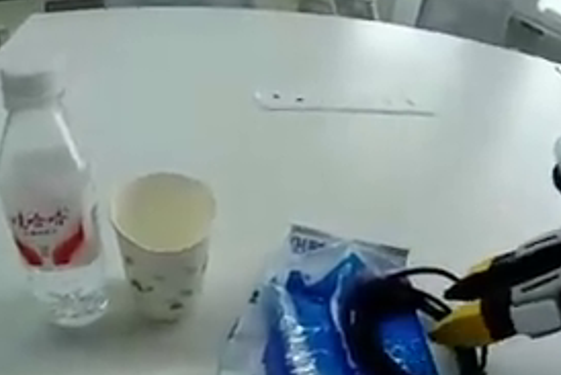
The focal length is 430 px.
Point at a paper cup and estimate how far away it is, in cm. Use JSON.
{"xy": [164, 212], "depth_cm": 27.1}
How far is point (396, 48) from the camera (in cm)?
95.3
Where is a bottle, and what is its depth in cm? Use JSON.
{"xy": [48, 195], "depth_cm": 19.5}
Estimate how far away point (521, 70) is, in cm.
112.0
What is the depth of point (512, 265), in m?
0.28
